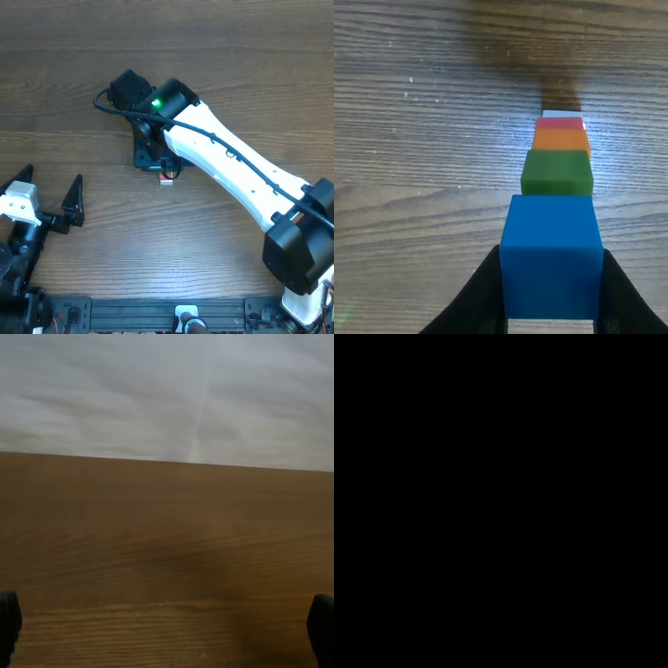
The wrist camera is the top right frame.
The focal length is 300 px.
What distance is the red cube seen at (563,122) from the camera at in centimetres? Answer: approximately 15.8cm
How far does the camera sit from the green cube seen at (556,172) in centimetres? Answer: approximately 11.0cm
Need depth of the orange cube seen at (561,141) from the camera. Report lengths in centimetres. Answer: approximately 13.3cm
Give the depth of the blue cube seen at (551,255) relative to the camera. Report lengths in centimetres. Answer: approximately 7.9cm
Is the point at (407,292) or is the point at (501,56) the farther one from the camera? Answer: the point at (407,292)
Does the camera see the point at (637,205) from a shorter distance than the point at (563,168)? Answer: no
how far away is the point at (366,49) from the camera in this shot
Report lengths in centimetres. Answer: approximately 20.3cm
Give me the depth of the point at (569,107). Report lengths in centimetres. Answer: approximately 19.5cm
